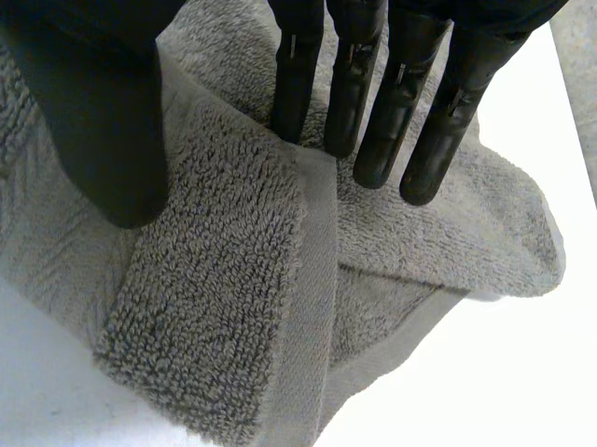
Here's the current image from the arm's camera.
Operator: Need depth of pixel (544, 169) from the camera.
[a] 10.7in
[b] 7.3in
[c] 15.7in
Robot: c
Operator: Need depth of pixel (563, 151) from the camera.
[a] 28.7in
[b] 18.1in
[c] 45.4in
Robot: b
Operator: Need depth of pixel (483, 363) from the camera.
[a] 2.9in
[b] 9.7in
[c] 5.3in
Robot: b
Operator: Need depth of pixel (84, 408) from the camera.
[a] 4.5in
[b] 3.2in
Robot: a
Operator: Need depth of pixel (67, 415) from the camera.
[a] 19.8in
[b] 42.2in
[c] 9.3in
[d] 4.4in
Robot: d
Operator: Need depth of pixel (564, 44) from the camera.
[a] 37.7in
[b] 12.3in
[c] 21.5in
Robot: c
